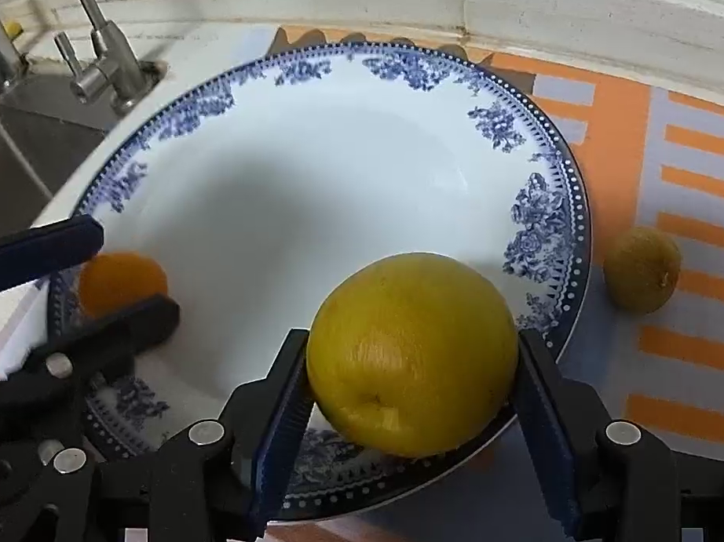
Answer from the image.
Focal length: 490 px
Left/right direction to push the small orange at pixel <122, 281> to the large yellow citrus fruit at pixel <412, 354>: right.
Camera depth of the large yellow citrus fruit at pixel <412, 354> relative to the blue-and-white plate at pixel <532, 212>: closer.
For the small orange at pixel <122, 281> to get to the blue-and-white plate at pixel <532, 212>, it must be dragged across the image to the right.
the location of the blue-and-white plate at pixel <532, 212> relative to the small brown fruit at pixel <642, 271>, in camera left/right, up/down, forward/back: 3 centimeters left, 2 centimeters up and 3 centimeters forward
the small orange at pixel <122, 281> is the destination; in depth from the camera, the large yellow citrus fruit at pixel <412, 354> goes farther
